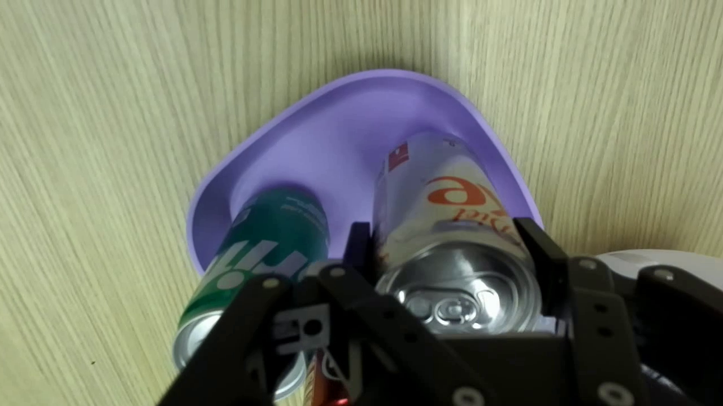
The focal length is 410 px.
### What's the camera depth reading for pixel <464, 279>, in centimetres?
12.9

### camera to pixel <129, 301> distance pls
I need it in centimetres.
28.6

### What is the distance between the camera and pixel <578, 279>, in centimetres?
11.0

### Depth to pixel <113, 260>, please. I need it in centimetres.
27.0

### What distance is pixel <229, 125> from the camera at, in centimetres?
23.2

### How big is the depth gap between pixel <135, 331> and pixel <296, 151>, in centimetres?
6.1

### For the log: distance between pixel <113, 260> and pixel <578, 279>, in centimetres?
27.4

